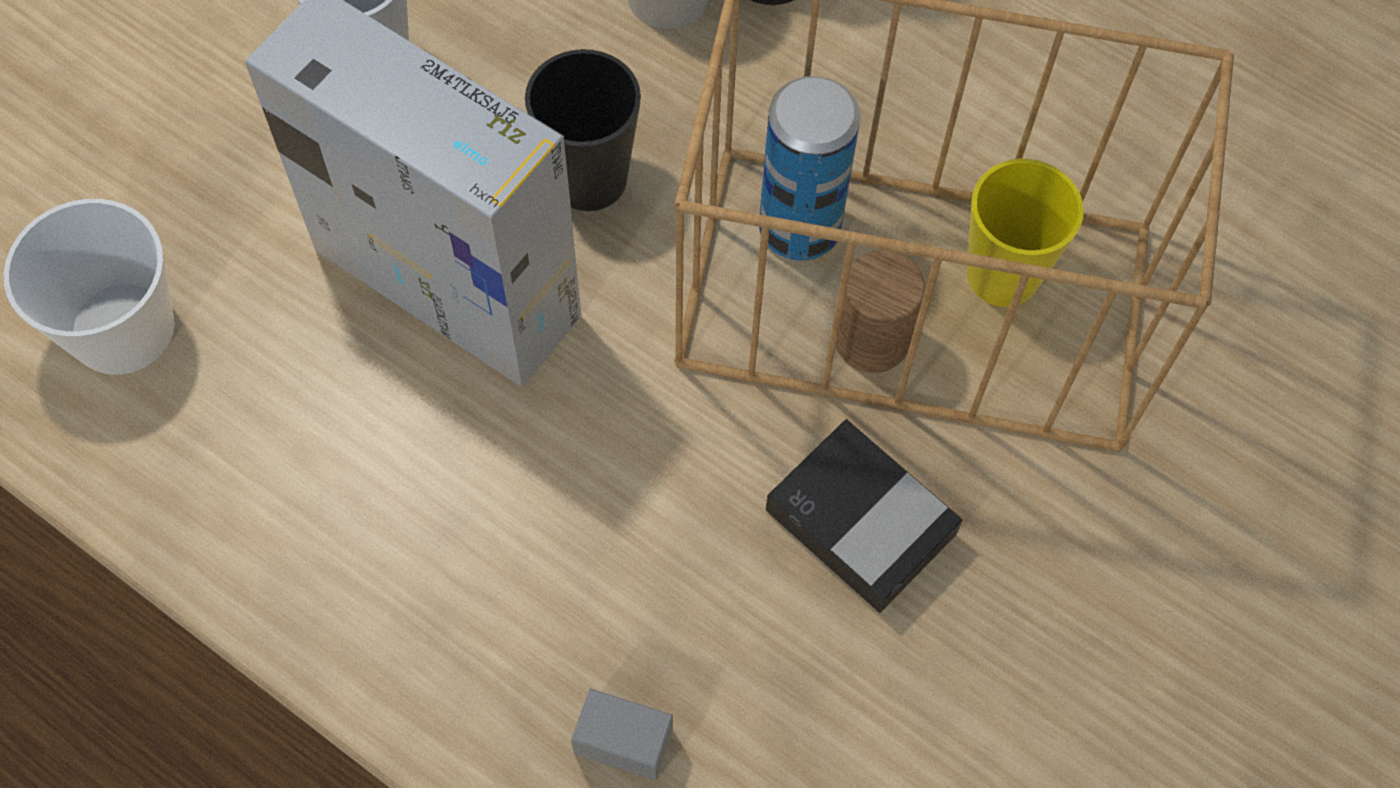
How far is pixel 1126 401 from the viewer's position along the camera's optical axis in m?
1.070

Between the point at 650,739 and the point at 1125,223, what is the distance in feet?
1.496

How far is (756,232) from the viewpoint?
3.688ft

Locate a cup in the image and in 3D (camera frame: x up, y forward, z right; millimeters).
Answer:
(586, 113), at (179, 1116, -72)

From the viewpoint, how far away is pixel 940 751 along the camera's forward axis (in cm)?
98.5

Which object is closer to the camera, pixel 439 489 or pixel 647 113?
pixel 439 489

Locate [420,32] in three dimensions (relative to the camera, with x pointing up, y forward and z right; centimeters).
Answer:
(24.5, 118.6, -18.9)

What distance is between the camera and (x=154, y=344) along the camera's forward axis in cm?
106.1

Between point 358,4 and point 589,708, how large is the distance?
0.495 m

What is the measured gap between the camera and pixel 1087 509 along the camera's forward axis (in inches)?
41.24

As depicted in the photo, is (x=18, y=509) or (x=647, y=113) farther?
(x=18, y=509)

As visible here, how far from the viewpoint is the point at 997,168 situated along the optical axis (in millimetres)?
1048

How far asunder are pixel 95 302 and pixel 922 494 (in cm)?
52.5

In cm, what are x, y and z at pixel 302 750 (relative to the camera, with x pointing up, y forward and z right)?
(-37.2, 182.7, -41.5)

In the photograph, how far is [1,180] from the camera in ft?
3.714

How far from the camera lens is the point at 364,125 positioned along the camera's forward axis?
0.911 metres

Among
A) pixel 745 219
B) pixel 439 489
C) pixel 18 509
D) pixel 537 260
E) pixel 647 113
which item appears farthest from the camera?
pixel 18 509

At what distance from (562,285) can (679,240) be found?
120mm
